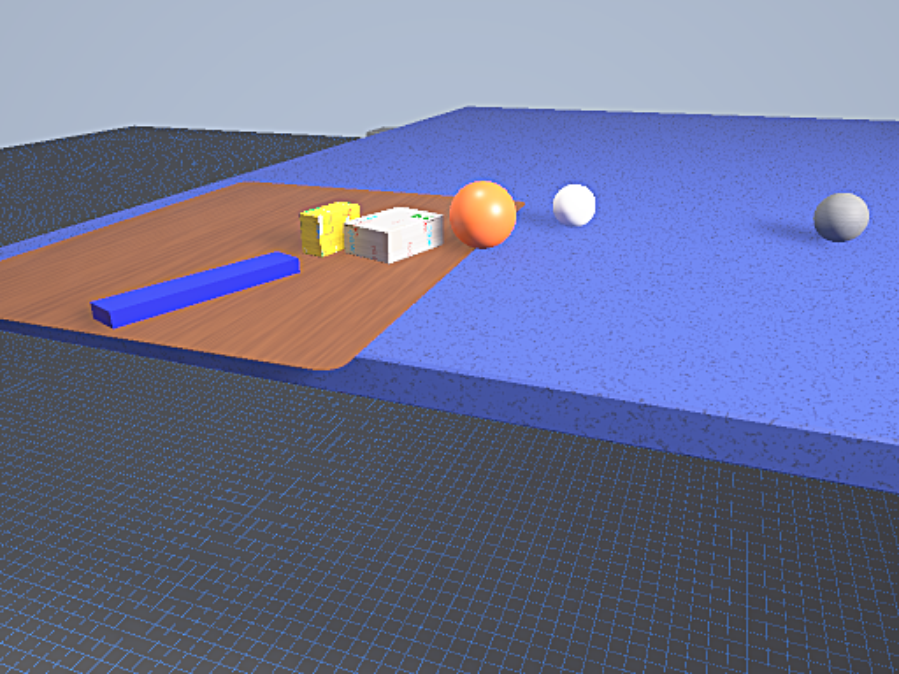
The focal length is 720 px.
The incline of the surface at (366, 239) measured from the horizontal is 90 deg.
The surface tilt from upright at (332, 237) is 0 deg.
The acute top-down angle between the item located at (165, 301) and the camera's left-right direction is 49 deg.
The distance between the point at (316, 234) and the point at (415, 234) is 8.1 cm.
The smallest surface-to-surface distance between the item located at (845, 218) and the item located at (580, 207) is 18.9 cm.
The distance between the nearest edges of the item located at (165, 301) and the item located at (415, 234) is 5.7 cm.
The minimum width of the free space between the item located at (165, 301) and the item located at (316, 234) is 3.4 cm.
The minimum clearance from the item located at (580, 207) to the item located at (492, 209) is 6.5 cm.
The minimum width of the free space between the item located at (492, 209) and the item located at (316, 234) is 7.9 cm.
